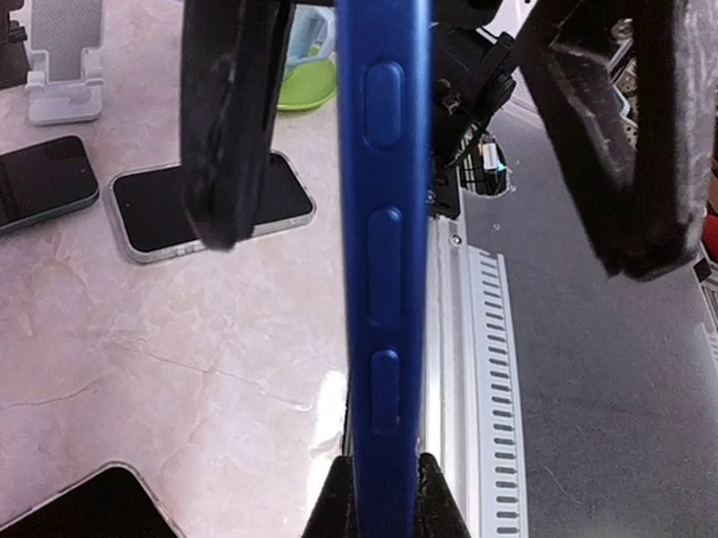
The lateral move that lines the hand up with the phone at pixel (2,195) is 10 inches left.
The along-axis distance from the fingertips to the phone at pixel (2,195) works out to 7 inches.
